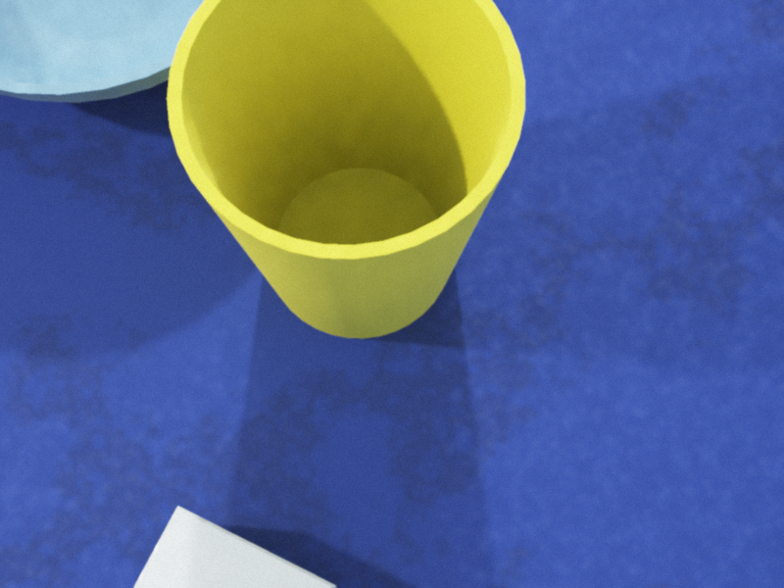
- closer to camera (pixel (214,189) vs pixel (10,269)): pixel (214,189)
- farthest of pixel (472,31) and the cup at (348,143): cup at (348,143)
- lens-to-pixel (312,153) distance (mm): 366
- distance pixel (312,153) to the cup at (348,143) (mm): 11
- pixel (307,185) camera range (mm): 379
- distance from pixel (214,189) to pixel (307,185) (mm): 109
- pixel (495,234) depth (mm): 379
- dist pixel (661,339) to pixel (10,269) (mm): 192
